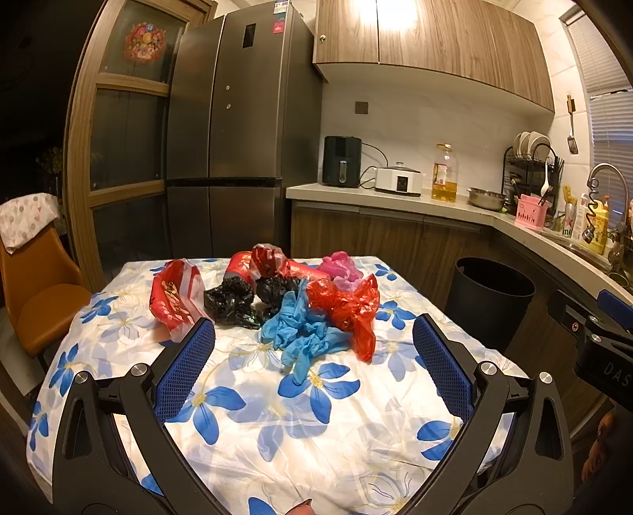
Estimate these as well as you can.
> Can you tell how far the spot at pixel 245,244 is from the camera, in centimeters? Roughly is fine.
110 centimeters
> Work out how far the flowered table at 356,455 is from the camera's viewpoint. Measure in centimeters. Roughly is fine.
18 centimeters
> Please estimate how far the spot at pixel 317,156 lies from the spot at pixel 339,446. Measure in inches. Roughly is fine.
60 inches
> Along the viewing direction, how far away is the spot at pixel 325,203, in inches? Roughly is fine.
42 inches
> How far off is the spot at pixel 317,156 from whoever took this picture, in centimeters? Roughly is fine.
148 centimeters
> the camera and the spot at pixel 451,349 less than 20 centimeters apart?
Yes
